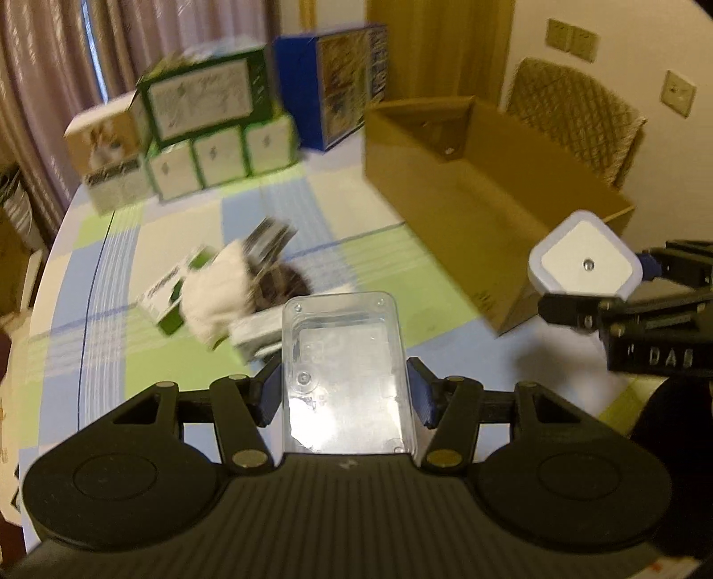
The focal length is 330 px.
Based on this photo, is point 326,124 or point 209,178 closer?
point 209,178

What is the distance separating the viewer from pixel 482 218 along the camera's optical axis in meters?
0.289

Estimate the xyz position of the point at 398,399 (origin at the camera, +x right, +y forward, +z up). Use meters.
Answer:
(0.019, 0.120, -0.044)

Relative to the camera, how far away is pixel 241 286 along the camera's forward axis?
1.045 feet

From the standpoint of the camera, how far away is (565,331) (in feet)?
1.074

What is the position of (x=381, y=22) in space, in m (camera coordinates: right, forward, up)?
(0.079, 0.608, 0.615)

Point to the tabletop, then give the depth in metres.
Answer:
(116, 249), 0.432 metres

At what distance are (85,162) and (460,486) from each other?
0.633 metres

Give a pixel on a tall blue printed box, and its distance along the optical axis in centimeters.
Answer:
(330, 84), 51.1 centimeters

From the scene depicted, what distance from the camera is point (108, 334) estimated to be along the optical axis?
1.092 ft

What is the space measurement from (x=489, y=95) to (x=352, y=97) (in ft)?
1.948

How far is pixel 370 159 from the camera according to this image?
475 millimetres

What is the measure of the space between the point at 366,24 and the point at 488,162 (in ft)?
1.327

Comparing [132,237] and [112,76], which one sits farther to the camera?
[112,76]

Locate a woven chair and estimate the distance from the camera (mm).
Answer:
(575,116), 632 mm

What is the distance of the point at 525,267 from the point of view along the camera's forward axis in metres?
0.256

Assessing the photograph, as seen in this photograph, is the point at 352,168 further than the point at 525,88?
No

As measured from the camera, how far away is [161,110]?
396 millimetres

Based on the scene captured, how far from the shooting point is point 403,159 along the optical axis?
38.5 cm

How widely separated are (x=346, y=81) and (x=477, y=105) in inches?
9.69
